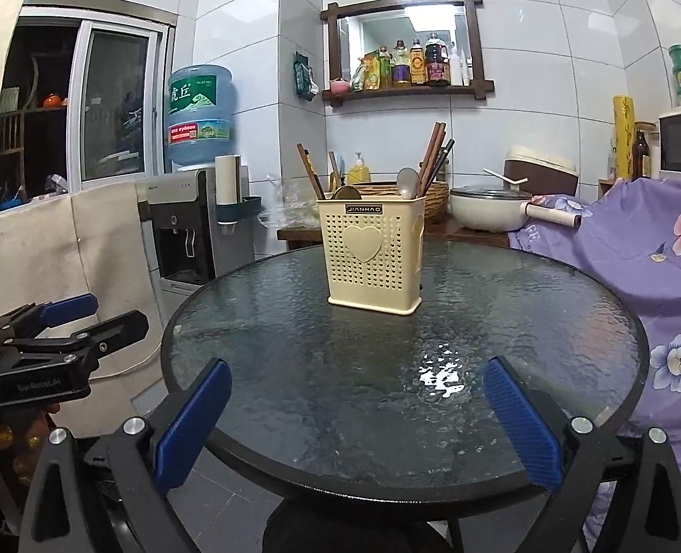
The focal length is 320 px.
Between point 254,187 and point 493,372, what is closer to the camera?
point 493,372

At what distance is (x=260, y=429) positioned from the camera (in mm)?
238

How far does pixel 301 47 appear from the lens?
1.101 m

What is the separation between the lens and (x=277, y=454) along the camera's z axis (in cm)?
21.1

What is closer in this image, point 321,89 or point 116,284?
point 116,284

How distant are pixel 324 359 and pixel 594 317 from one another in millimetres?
388

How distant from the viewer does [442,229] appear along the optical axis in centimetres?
97.7

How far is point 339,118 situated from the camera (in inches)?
54.13

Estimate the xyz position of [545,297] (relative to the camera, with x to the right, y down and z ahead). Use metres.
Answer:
(0.329, 0.037, 0.432)

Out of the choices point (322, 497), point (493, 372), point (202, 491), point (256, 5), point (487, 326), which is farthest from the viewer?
point (256, 5)

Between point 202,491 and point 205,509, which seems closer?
point 205,509

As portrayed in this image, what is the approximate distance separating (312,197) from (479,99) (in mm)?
835

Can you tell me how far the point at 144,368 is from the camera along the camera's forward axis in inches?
43.61

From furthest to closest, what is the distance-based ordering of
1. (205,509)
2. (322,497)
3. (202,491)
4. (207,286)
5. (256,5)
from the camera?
(256,5) > (202,491) > (205,509) > (207,286) > (322,497)

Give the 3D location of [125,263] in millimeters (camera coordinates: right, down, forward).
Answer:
(-838, -43, 1023)

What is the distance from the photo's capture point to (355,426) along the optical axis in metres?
0.240

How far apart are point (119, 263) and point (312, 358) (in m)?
1.054

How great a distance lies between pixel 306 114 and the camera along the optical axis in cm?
123.5

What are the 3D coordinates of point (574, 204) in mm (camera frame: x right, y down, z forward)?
(695, -212, 733)

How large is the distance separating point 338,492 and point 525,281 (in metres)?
0.493

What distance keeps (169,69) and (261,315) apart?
4.285 ft

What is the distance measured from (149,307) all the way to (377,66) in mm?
1415

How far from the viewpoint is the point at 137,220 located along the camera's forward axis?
1.058 m
